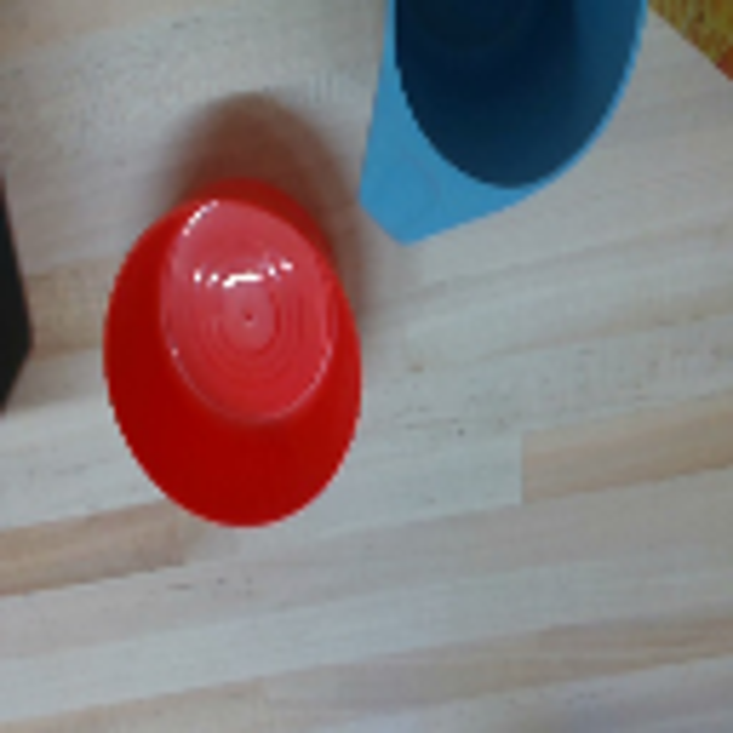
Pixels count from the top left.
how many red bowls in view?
one
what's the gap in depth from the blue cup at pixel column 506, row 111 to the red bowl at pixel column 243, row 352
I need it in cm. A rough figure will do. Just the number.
9
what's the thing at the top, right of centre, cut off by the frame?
a blue cup or scoop
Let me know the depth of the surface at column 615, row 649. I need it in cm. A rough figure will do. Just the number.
44
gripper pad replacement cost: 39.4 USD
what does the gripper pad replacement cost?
The gripper pad replacement costs 39.4 USD.
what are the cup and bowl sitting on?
a light wooden surface
